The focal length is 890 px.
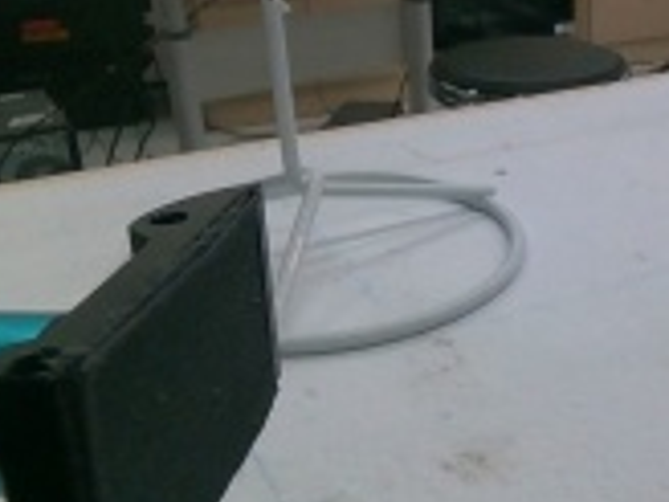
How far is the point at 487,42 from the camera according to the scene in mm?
1455

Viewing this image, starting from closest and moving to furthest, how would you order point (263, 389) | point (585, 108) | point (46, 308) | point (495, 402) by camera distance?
point (263, 389)
point (495, 402)
point (46, 308)
point (585, 108)

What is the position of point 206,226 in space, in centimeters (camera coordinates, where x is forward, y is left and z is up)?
(9.0, 1.2, 0.3)

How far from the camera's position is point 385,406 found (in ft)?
0.775

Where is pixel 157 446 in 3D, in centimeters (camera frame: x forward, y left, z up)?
(7.8, 1.4, -1.6)

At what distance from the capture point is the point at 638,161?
38.0 cm

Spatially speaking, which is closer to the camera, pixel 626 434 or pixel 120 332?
pixel 120 332

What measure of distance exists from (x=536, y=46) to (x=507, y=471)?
1303 millimetres

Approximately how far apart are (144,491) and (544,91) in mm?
1225

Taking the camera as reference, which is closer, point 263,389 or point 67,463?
point 67,463

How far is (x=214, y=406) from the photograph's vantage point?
8.8cm

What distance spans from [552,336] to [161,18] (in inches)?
66.07

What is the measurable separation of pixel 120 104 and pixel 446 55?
1583mm

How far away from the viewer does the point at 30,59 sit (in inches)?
104.96

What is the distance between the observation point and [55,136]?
1659mm

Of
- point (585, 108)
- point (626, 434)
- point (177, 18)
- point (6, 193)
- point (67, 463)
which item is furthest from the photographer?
point (177, 18)

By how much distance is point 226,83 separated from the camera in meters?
1.907

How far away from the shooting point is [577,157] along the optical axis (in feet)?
1.293

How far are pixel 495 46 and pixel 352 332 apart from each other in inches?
49.13

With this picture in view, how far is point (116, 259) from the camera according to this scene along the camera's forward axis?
0.343 metres

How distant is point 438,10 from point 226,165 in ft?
8.028

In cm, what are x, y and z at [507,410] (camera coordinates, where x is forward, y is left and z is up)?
(22.7, -4.5, -4.1)

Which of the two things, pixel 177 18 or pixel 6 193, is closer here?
pixel 6 193
